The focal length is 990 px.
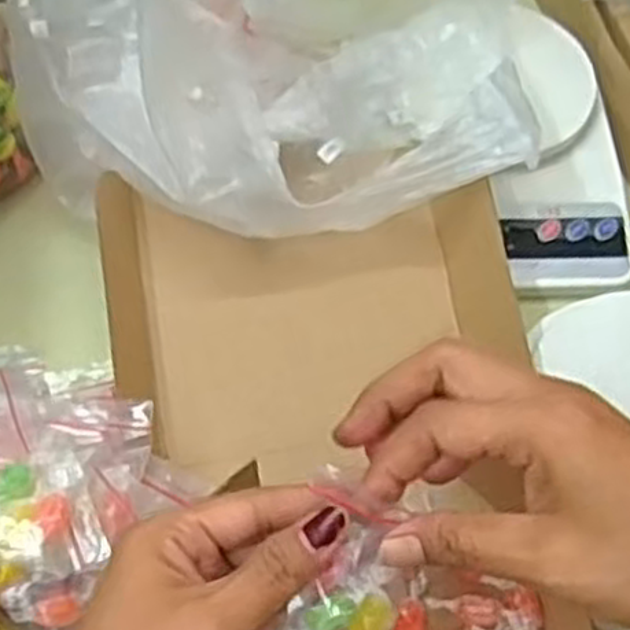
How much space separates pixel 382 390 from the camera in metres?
0.36

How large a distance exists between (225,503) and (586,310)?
0.23 metres

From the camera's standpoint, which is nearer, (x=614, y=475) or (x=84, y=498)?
(x=614, y=475)

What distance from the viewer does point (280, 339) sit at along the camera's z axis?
50.4 centimetres

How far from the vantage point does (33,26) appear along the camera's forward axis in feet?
1.56

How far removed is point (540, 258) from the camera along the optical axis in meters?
0.52

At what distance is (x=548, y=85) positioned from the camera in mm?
551

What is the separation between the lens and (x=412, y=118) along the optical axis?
531 millimetres

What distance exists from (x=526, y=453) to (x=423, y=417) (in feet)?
0.12

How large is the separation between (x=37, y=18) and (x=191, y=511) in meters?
0.27

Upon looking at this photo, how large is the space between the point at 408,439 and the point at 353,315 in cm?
18.3

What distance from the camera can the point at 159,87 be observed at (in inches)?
17.29

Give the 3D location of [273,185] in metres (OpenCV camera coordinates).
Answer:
(-0.019, -0.059, 0.465)

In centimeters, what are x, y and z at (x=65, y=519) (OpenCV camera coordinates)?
(-9.8, 8.1, 38.2)

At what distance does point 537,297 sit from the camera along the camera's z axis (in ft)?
1.71

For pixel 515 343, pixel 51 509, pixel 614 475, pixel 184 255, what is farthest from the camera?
pixel 184 255

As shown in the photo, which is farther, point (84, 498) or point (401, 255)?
point (401, 255)

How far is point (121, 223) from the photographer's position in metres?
0.50

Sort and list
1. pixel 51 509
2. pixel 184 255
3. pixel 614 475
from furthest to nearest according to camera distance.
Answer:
pixel 184 255 > pixel 51 509 > pixel 614 475

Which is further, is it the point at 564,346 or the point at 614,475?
the point at 564,346

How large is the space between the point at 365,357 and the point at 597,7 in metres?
0.23

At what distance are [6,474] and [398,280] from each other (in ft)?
0.74

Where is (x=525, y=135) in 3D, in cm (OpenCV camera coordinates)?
(9.4, -8.0, 46.3)
